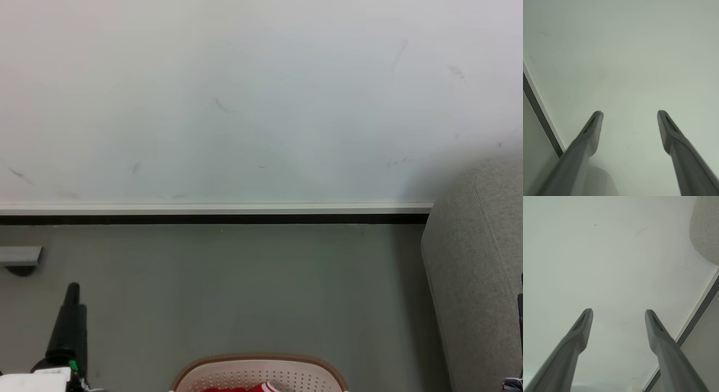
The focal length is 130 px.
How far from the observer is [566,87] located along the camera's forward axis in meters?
0.614

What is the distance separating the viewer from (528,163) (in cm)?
59.0

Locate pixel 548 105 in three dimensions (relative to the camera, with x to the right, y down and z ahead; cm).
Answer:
(-35.4, 3.6, 65.9)

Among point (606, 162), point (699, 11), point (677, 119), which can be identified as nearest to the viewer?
point (699, 11)

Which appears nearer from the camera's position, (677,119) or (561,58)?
(561,58)

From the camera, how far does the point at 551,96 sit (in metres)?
0.636

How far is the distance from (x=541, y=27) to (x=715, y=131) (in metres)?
0.927

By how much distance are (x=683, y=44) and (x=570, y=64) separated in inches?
18.29

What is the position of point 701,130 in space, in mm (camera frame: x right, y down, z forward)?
(424, 173, 670)

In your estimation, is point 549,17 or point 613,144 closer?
point 549,17

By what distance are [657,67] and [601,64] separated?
9.14 inches

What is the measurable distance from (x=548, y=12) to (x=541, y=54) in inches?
6.25

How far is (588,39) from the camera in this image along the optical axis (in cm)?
52.5

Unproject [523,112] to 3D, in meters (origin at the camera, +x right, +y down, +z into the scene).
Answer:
(-0.439, 0.063, 0.603)

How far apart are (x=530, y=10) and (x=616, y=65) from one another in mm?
369

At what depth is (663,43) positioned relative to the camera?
20.36 inches

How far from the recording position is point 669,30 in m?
0.499

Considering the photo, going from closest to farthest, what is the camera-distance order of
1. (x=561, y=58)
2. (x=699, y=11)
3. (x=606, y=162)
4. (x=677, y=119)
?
(x=699, y=11), (x=561, y=58), (x=677, y=119), (x=606, y=162)

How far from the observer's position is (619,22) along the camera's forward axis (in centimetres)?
49.7

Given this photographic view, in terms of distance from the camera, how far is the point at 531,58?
0.567 metres

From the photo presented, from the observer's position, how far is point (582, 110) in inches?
25.99

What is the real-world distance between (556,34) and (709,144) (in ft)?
2.990

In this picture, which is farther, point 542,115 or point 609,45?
point 542,115
